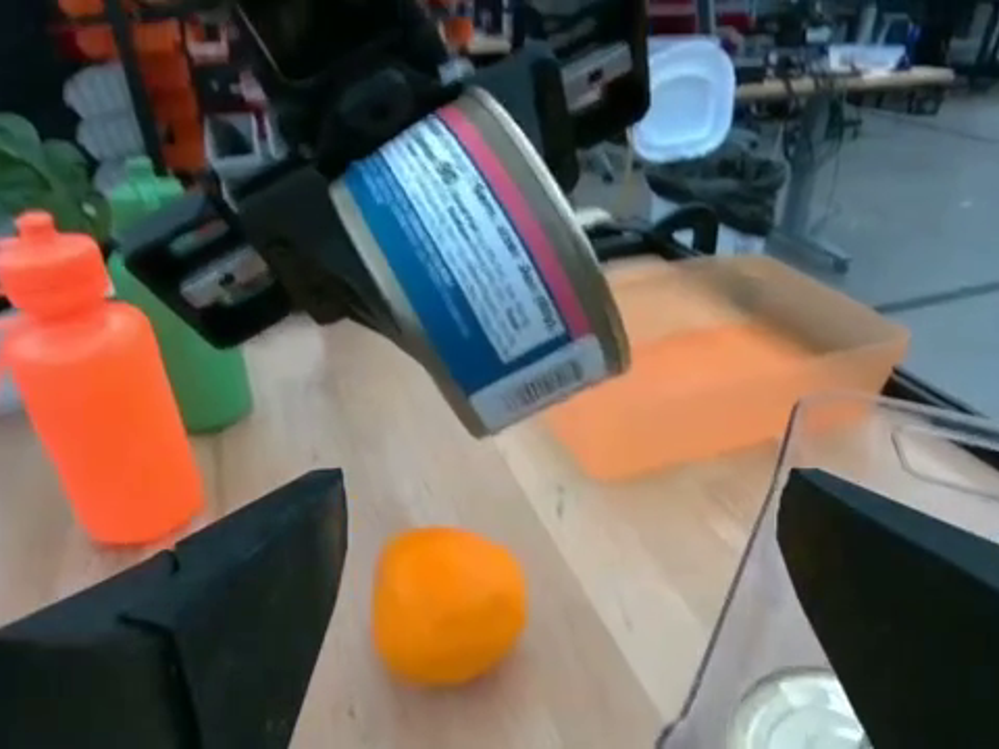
versus the held can @ (x=481, y=263), is the orange @ (x=448, y=604) farther or closer in camera depth?

farther

Starting from the held can @ (x=481, y=263), which way in the image do you go to reach the orange @ (x=448, y=604): up or down?

down

Which way along the left-right axis of the frame is the orange @ (x=448, y=604) from the hand?

left

right or left: gripper position relative to the held can @ (x=481, y=263) in the photo?

right

